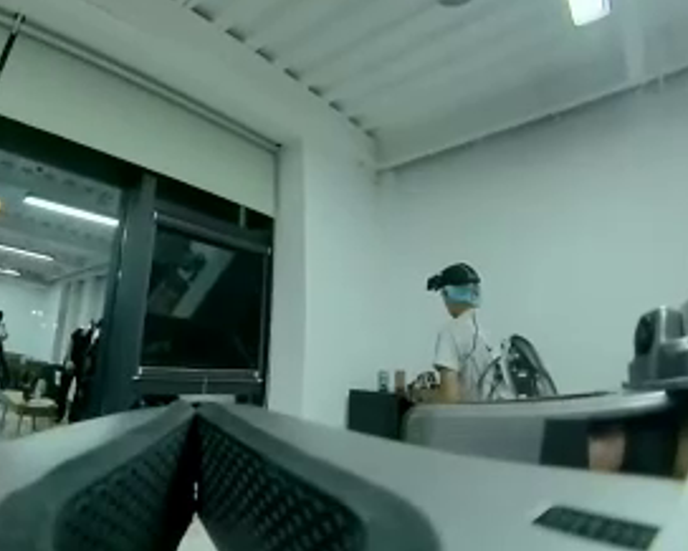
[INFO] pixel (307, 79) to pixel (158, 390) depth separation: 0.66 metres.
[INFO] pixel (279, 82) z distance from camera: 2.14 metres.
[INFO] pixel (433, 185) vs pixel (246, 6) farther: Pixel (433, 185).
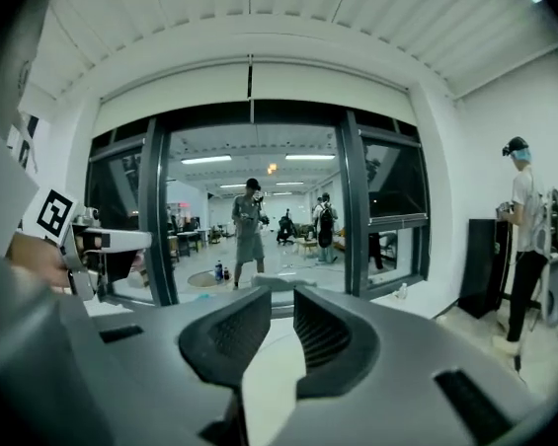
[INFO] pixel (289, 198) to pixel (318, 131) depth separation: 2.77 metres.
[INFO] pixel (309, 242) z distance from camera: 4.04 metres.
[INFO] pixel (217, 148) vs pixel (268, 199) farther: Pixel (268, 199).
